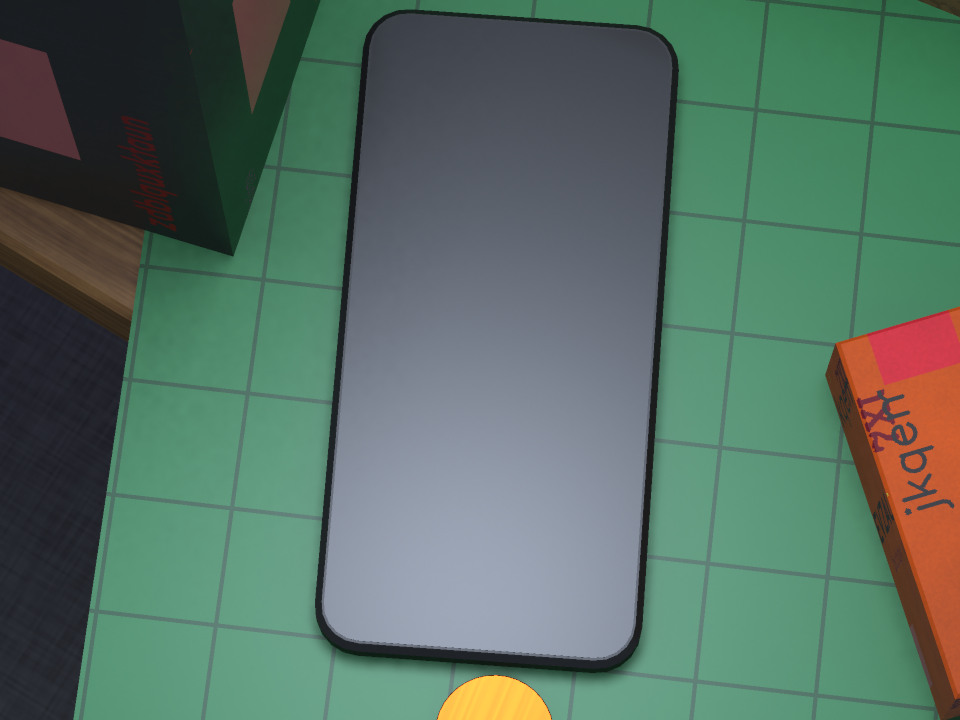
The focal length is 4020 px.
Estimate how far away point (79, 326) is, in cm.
161.2
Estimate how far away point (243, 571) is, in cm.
86.5
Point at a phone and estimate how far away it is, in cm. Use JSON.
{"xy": [499, 342], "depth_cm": 86.9}
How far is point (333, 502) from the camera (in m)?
0.860
